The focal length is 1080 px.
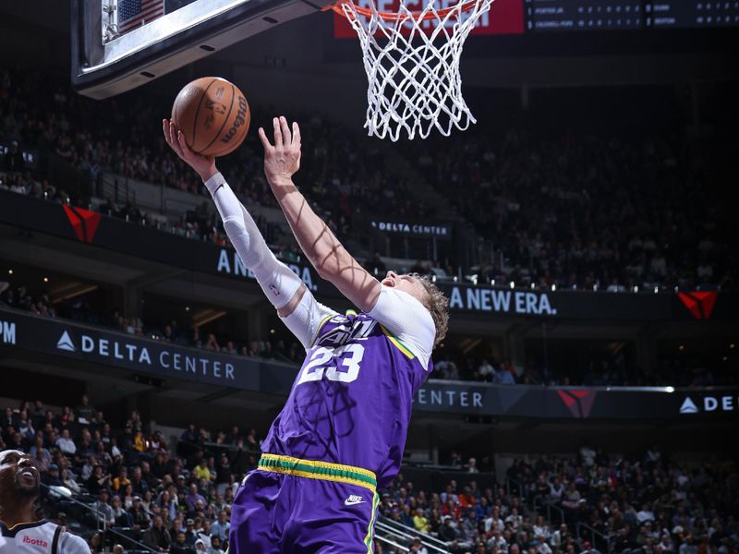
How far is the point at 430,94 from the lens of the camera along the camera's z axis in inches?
296

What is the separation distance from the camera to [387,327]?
3.96m

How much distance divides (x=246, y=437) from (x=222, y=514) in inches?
393

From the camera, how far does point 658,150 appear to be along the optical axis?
105 feet

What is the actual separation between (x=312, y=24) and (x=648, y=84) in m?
10.2

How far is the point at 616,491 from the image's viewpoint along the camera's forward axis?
23.3 m

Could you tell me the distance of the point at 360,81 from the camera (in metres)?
32.0

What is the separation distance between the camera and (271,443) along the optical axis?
3840 millimetres

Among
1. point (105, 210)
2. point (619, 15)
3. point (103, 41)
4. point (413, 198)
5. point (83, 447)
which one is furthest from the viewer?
point (413, 198)

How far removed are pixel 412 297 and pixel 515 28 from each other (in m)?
22.5

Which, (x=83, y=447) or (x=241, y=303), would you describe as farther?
(x=241, y=303)

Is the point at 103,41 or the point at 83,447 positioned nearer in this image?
the point at 103,41

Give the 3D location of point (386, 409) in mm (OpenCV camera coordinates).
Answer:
(61, 472, 3865)

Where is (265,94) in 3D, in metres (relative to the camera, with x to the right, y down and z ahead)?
(-2.95, -5.17, 30.73)

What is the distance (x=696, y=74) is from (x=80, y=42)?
29.0 metres

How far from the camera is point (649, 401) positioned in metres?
25.8

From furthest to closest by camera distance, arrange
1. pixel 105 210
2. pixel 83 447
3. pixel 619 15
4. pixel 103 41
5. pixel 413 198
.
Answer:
pixel 413 198 > pixel 619 15 > pixel 105 210 > pixel 83 447 > pixel 103 41

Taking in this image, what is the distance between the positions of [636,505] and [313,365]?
2058cm

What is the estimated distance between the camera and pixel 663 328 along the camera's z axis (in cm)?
2808

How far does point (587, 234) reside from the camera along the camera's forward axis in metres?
29.3

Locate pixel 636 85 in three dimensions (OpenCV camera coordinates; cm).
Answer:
(806, -579, 3278)

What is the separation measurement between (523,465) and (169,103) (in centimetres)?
1276

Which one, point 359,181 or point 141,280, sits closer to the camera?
point 141,280
